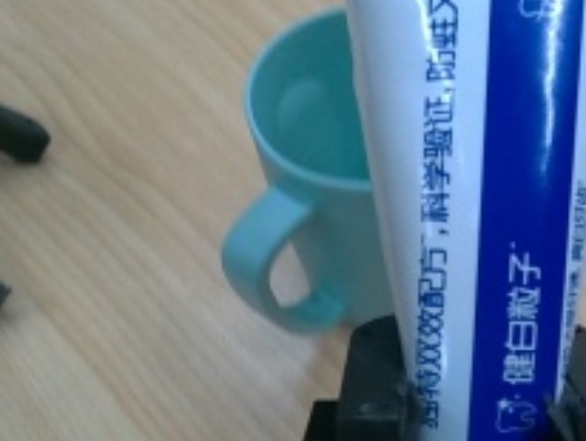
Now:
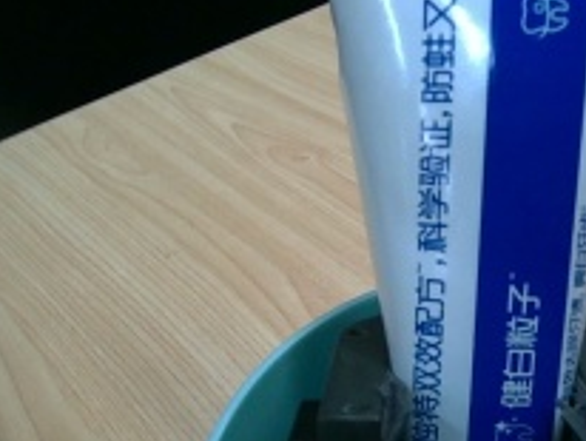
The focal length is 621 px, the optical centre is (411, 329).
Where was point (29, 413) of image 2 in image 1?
[87, 124]
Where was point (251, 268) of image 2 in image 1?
[242, 38]
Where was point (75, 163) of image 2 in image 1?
out of view
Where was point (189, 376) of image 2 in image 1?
[199, 108]
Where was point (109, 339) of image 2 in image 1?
[138, 80]
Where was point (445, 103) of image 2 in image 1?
moved
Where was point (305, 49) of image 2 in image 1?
out of view
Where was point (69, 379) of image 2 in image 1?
[112, 104]
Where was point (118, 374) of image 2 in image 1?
[147, 103]
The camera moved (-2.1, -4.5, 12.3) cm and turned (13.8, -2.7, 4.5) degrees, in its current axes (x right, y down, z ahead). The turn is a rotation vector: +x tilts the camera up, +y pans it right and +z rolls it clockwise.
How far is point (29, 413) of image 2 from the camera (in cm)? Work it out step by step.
Same point in image 1: (87, 124)
Lens distortion: small
Corrected for the turn = (87, 124) rotated by (-13.8, 2.7, -4.5) degrees = (128, 306)
Disparity in y = 306 - 413 = -107 px
Pixels from centre = 306 - 329 = -23 px
Depth = (focal length × move down - pixels from centre × move ahead) / disparity = (621 × (-4.5) - (-23) × 12.3) / (-107) = (-2794.5 - (-282.9)) / (-107) = -2511.6 / (-107) = 23.5 cm
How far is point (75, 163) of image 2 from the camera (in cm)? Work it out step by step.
Same point in image 1: out of view, so can't triangulate
Estimated depth ≈ 34.7 cm
